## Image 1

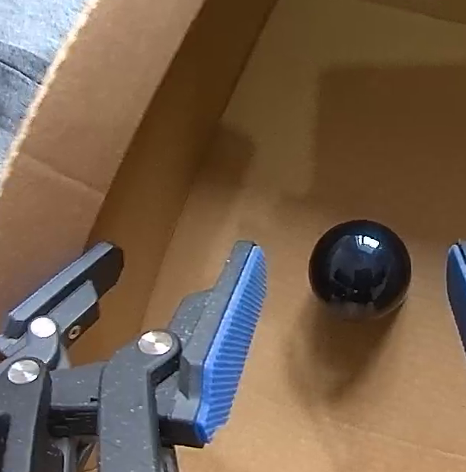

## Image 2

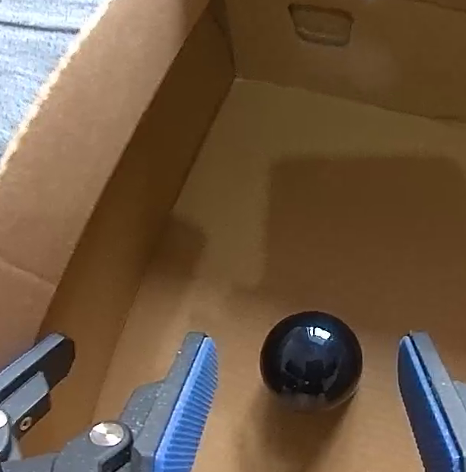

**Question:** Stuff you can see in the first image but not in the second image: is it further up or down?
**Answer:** down

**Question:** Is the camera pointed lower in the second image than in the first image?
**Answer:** no

